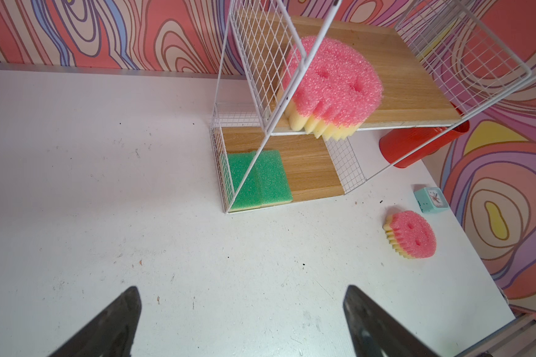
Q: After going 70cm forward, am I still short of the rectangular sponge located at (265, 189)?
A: Nope.
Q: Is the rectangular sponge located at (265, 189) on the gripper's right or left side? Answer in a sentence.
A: With the gripper as reference, the rectangular sponge located at (265, 189) sits to the right.
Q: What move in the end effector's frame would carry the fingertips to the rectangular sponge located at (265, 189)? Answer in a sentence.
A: Measured from the fingertips in the gripper's frame, the rectangular sponge located at (265, 189) lies 5.0cm right, 11.5cm down and 30.6cm forward.
